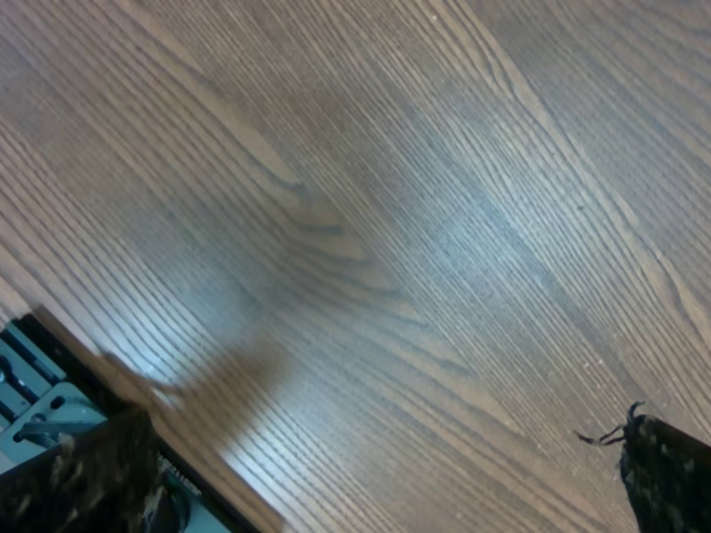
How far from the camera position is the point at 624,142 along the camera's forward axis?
1.058ft

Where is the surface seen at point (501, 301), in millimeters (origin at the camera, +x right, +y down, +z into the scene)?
(106, 25, 342)

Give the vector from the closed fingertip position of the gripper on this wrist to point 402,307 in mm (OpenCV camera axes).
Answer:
(27, -5, 250)

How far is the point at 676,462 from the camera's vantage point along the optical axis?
0.242ft

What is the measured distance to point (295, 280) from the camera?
345 millimetres

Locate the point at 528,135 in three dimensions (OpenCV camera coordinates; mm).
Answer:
(120, -91, 324)

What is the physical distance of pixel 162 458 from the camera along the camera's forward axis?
34.9 centimetres

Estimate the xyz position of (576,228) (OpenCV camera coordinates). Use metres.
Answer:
(0.159, -0.027, 0.332)

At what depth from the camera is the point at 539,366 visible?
349 mm

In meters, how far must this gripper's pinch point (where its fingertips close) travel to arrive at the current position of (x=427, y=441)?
0.29

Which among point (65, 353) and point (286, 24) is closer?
point (286, 24)

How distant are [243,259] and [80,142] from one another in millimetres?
131

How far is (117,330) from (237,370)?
0.09 metres

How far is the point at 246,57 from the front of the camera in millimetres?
323

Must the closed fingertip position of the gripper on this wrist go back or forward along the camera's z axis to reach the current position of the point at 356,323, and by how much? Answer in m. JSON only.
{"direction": "forward", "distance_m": 0.253}

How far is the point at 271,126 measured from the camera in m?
0.33

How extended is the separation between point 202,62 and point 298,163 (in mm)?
90

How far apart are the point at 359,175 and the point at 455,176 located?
0.218 feet

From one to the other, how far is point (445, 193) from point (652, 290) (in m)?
0.17

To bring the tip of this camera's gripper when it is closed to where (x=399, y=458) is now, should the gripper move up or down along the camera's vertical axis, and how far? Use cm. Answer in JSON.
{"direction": "down", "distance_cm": 11.2}

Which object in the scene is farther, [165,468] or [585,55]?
[165,468]

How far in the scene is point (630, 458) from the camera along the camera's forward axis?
0.293 feet

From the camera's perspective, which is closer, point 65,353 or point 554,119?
point 554,119

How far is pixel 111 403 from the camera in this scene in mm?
341

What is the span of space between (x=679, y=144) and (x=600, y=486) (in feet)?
0.87
